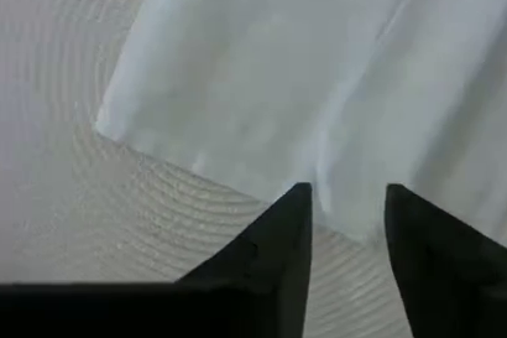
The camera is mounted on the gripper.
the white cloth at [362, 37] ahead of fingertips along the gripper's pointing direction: 12 cm
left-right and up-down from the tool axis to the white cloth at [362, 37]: right by 2 cm and up by 3 cm
